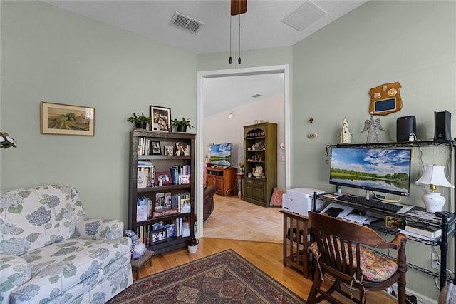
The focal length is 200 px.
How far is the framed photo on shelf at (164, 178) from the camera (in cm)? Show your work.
Edge pixels: (155, 178), (171, 178)
Real span ~ 23.4 cm
Apparent span = 171 - 155 = 16 px
Depth = focal length * real span / apparent span = 200 * 23.4 / 16 = 292.5 cm
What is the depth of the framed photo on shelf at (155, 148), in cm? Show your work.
Edge pixels: (155, 140), (155, 154)
Real span ~ 19.9 cm
Apparent span = 154 - 140 = 14 px
Depth = focal length * real span / apparent span = 200 * 19.9 / 14 = 284.3 cm
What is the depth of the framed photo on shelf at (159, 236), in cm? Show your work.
Edge pixels: (150, 238), (166, 233)
Real span ~ 23.0 cm
Apparent span = sqrt((166 - 150)**2 + (238 - 233)**2) = 17 px
Depth = focal length * real span / apparent span = 200 * 23.0 / 17 = 270.6 cm
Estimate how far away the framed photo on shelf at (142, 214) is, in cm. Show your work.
Edge pixels: (142, 205), (142, 221)
Real span ~ 20.4 cm
Apparent span = 221 - 205 = 16 px
Depth = focal length * real span / apparent span = 200 * 20.4 / 16 = 255.0 cm
